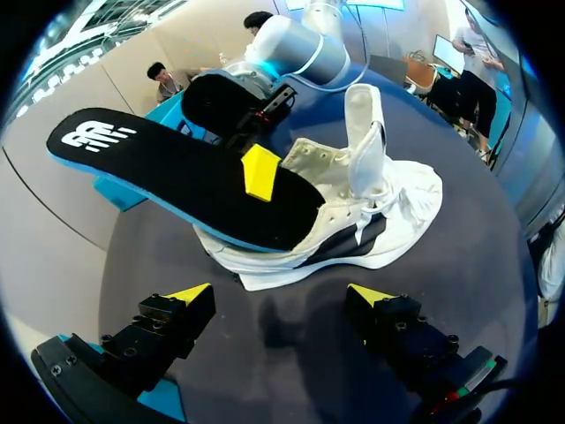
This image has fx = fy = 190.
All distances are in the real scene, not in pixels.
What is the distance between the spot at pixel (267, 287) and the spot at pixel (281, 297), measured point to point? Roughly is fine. Close to 19 mm.
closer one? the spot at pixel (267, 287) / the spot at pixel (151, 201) It's the spot at pixel (267, 287).
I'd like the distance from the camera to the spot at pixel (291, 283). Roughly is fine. About 210 mm.
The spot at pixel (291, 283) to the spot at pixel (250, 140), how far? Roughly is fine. 163 mm or so.
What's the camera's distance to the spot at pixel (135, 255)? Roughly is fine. The camera is 312 mm from the spot at pixel (135, 255).
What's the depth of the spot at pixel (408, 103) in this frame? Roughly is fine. Around 340 mm.
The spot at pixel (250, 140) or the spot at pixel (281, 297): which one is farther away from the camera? I'd go with the spot at pixel (281, 297).
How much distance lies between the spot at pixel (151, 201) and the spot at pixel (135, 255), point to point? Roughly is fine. roughly 148 mm
